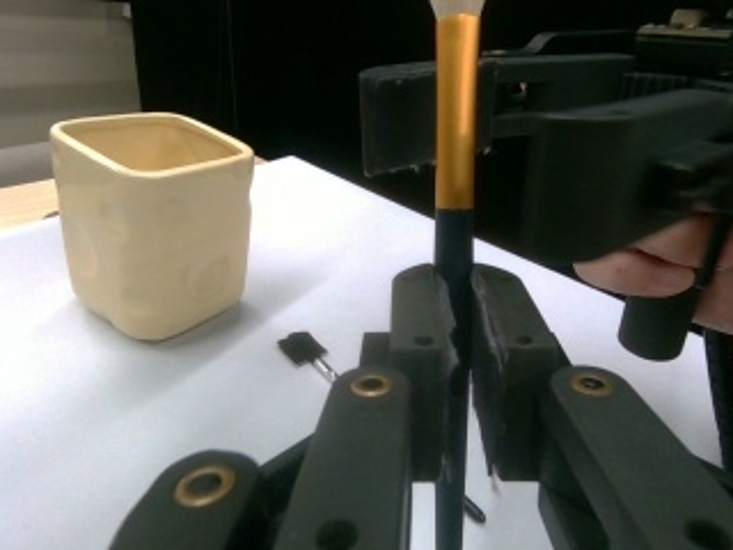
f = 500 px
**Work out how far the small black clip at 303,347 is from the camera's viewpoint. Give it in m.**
0.324 m

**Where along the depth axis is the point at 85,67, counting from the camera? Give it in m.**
1.457 m

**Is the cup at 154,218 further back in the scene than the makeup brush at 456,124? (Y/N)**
Y

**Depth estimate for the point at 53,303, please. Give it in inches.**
12.6 in

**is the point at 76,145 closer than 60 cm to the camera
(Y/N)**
Y

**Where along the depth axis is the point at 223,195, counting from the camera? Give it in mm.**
280 mm

